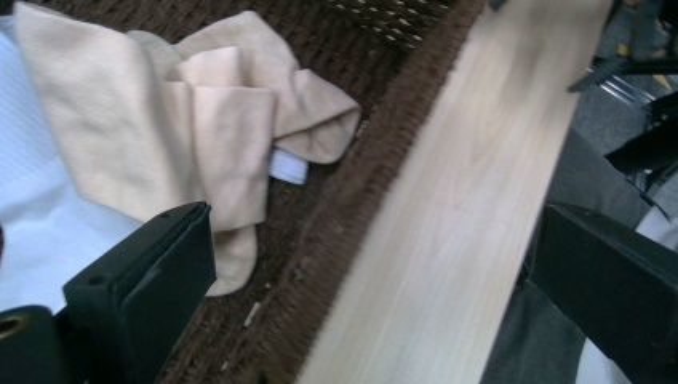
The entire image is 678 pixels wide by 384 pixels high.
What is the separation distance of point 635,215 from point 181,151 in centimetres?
47.2

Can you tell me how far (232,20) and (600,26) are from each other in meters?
0.36

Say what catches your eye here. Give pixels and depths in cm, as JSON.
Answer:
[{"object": "beige cloth", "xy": [208, 120], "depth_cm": 18.4}]

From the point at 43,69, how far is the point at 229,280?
0.447 feet

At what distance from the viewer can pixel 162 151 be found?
0.15m

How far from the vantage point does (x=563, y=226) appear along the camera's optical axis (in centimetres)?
8.1

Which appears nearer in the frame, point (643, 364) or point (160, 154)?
point (643, 364)

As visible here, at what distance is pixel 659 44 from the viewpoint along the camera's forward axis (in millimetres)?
240

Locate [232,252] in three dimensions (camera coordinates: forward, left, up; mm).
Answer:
(213, 64, -37)

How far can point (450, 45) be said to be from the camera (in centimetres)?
15.5

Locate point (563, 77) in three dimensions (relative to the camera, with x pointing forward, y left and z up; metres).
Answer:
(0.321, -0.211, 0.106)

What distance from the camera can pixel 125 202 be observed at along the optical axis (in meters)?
0.16

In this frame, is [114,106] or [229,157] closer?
[114,106]

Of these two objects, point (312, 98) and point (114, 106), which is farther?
point (312, 98)

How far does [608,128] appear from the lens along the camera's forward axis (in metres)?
1.12

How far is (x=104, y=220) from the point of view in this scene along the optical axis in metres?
0.20

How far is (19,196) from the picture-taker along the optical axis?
0.607 feet

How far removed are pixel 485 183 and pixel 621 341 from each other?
0.22 metres
